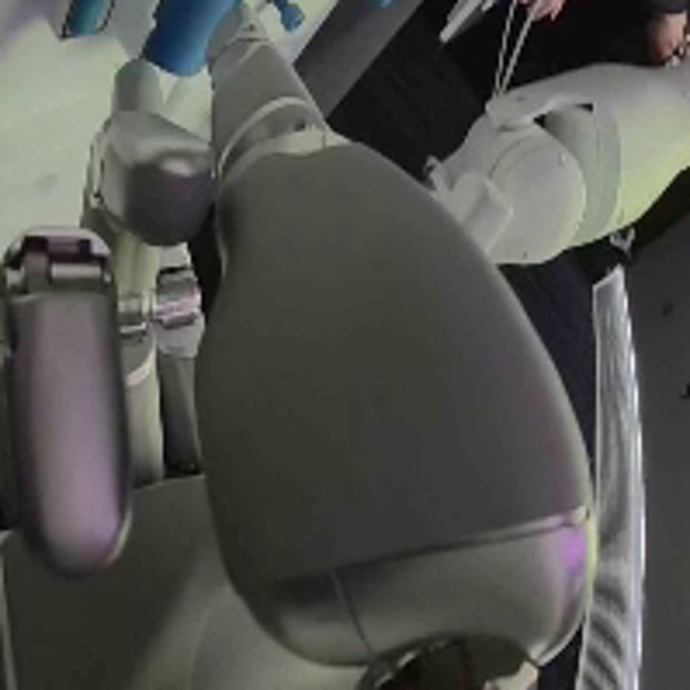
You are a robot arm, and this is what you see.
the point at (487, 136) depth from viewpoint (millimeters) ... 347
short blue peg (x, y) ... (289, 12)
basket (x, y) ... Basket not visible
